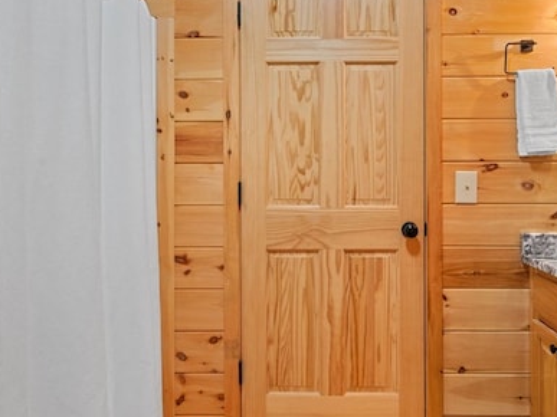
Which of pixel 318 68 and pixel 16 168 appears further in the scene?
pixel 318 68

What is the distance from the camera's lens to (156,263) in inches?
66.5

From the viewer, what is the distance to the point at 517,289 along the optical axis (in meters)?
1.94

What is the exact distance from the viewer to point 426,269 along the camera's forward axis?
1.98 m

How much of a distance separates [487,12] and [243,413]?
1.97 metres

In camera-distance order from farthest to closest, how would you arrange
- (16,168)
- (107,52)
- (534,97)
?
1. (534,97)
2. (107,52)
3. (16,168)

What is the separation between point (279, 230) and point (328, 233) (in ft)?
0.68

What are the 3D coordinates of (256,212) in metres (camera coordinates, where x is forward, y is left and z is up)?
(2.05, 0.09, -0.01)

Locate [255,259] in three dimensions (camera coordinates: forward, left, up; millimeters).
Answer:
(2062, 91, -214)

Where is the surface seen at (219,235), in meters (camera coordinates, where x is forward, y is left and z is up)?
(2.07, 0.24, -0.11)

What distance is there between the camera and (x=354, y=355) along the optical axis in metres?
2.03

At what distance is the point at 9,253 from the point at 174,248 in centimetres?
117

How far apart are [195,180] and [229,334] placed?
665 millimetres

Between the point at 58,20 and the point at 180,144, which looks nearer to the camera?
the point at 58,20

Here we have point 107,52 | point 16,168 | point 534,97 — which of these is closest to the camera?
point 16,168

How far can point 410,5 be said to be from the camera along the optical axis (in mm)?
1915

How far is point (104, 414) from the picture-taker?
1195 millimetres

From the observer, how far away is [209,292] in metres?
2.09

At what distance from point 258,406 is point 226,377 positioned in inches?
7.2

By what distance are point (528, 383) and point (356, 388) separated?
0.72 m

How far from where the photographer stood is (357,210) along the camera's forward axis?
1994mm

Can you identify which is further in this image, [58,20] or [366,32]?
[366,32]

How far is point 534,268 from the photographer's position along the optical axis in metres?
1.84
